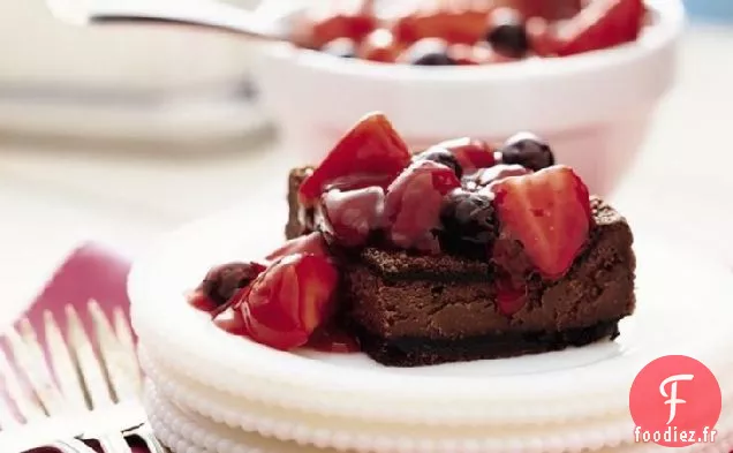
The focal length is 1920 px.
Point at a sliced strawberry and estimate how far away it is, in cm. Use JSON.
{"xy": [360, 156], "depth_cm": 46.0}
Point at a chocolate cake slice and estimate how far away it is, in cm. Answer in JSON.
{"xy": [476, 295], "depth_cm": 44.1}
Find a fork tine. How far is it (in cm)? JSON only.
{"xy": [87, 362], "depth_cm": 49.5}
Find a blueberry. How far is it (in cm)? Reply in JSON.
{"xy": [468, 224], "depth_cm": 43.4}
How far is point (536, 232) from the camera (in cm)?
43.7
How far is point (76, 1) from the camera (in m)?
0.64
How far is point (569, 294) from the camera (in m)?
0.45
